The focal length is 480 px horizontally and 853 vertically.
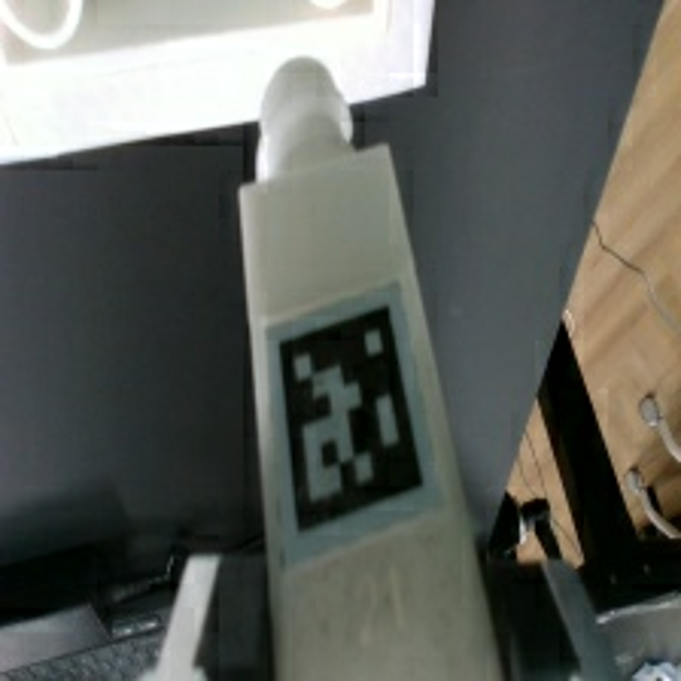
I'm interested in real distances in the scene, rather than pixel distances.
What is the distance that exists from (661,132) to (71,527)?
4.858 feet

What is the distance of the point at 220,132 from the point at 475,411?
0.27 metres

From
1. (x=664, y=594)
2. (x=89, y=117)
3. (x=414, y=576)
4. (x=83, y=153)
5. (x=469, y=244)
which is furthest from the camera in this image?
(x=664, y=594)

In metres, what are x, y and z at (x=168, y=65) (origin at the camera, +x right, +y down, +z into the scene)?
(-0.076, -0.065, 0.207)

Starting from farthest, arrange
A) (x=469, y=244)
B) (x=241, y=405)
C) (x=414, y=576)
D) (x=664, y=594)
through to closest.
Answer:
(x=664, y=594) → (x=241, y=405) → (x=469, y=244) → (x=414, y=576)

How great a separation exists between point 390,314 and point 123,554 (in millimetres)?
423

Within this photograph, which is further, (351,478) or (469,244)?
(469,244)

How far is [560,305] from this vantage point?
0.38 m

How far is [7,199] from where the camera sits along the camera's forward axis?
0.26 m

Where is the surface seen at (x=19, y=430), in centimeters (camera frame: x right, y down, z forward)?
(-22.8, 3.8, 33.7)

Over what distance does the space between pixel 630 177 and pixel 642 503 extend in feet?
4.11

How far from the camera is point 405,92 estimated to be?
0.885 feet

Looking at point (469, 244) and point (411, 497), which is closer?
point (411, 497)

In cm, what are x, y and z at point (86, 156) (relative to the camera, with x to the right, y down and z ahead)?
(-13.6, -5.3, 25.4)

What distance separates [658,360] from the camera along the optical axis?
182.2 centimetres

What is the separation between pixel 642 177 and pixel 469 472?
47.45 inches

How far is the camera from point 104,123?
214mm

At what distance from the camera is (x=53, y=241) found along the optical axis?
274 millimetres

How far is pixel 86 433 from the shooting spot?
35.1 centimetres

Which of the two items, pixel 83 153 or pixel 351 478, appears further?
pixel 83 153

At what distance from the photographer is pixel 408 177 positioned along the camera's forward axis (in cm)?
29.7

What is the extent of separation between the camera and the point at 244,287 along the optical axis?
0.32m

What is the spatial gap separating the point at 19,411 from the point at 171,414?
3.86 inches
